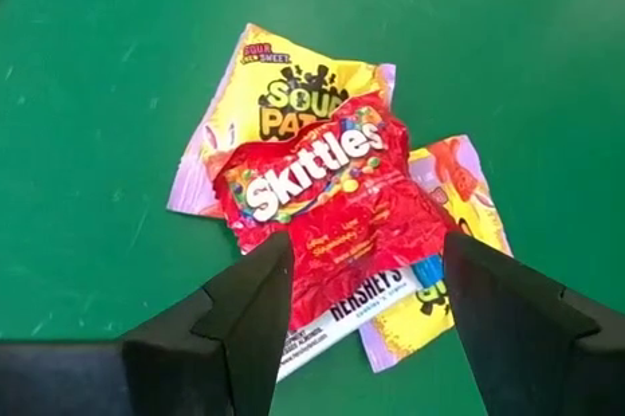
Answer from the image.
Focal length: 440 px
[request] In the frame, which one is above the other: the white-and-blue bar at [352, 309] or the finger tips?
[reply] the finger tips
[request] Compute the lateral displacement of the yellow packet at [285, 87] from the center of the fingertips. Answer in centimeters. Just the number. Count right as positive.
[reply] -3.0
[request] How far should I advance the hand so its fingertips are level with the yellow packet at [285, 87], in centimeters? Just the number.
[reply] 7.6
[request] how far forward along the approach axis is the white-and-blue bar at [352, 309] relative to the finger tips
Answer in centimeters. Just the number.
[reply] 4.0
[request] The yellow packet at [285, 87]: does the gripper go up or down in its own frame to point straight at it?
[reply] up
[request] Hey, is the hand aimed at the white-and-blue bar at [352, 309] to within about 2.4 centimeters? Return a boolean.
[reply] false
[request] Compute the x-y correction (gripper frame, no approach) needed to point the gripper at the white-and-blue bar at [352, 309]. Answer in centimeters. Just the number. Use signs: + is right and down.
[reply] [-0.4, 4.7]
